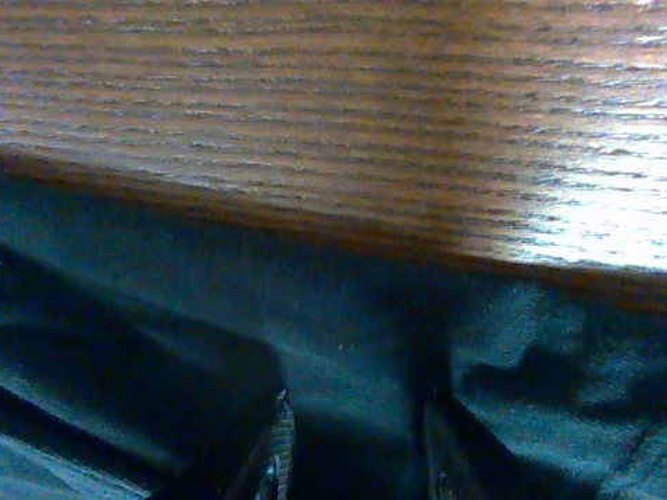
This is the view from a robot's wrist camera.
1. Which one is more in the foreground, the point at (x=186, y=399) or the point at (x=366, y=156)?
Should be the point at (x=366, y=156).
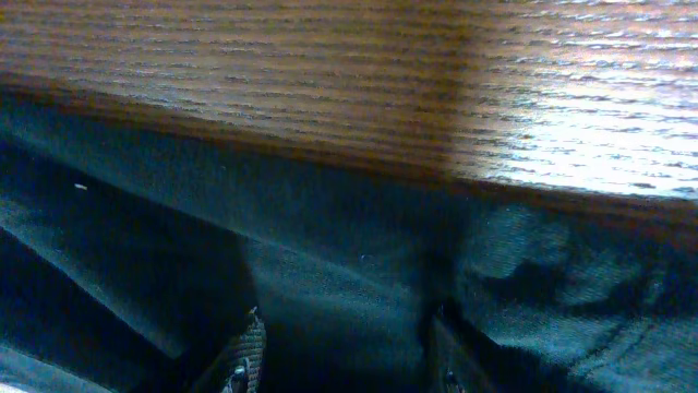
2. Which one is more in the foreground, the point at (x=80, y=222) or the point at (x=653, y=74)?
Should be the point at (x=653, y=74).
